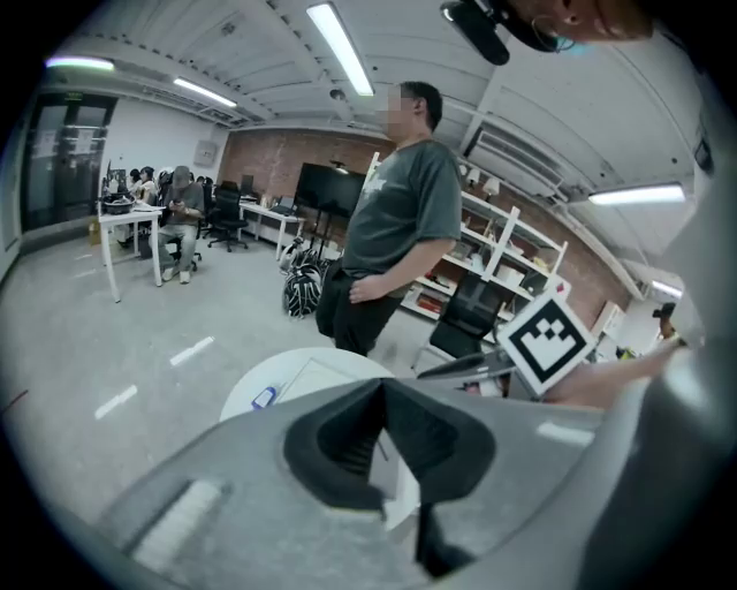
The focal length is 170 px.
Of the two, the person at (399, 229) and the spot at pixel (261, 307), which is closest to the camera?
=> The person at (399, 229)
If you measured straight from the spot at pixel (280, 217) to the table at (259, 387) with a ruler, what would you get? Round it.
=> 267 centimetres
What's the length of the vector from the person at (399, 229) to the spot at pixel (453, 337)? Round it.
=> 115 centimetres
For this image, is the camera closer to the spot at pixel (453, 337) or not, when compared with the table at (259, 387)?
=> No
depth check: the spot at pixel (280, 217) vs the spot at pixel (238, 410), which is farther
=> The spot at pixel (280, 217)
